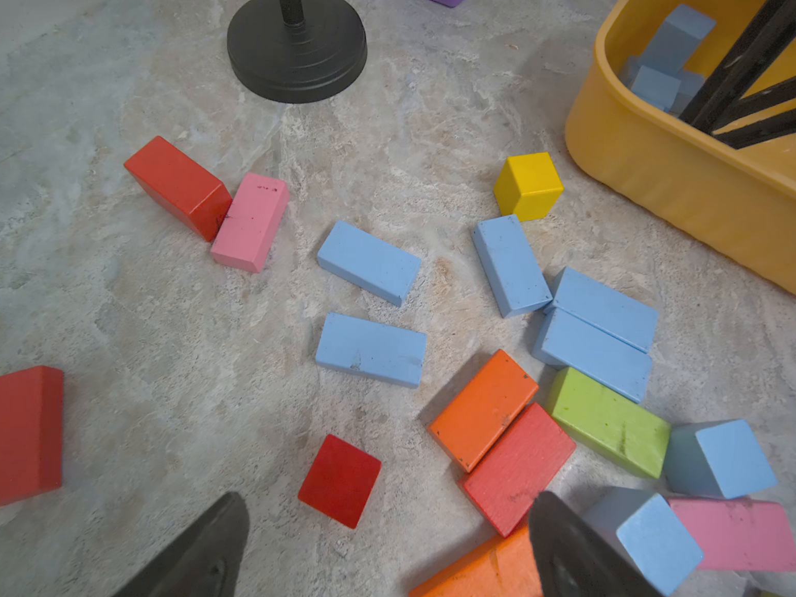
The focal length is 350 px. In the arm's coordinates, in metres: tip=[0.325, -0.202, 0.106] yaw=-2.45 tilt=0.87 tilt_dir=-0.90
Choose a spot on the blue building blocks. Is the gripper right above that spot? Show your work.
Blue building blocks: pixel (370, 349)
Spot straight below the gripper: (386, 483)
Gap right in the picture ≈ -0.010 m
Gap up in the picture ≈ 0.062 m
Picture right, in the arm's axes = (cos(yaw), sin(yaw)) = (cos(-2.45), sin(-2.45)) = (-0.770, -0.638)
Picture up, in the arm's axes = (-sin(yaw), cos(yaw)) = (0.638, -0.770)
Move = gap right × picture right + gap up × picture up = -0.010 × (-0.770, -0.638) + 0.062 × (0.638, -0.770) = (0.047, -0.041) m
New position = tip + move = (0.325, -0.202) + (0.047, -0.041) = (0.372, -0.243) m
Length of the move = √(0.047² + (-0.041)²) = 0.062 m
Lined up (within 0.02 m)? 0.062 ≥ 0.02, so no
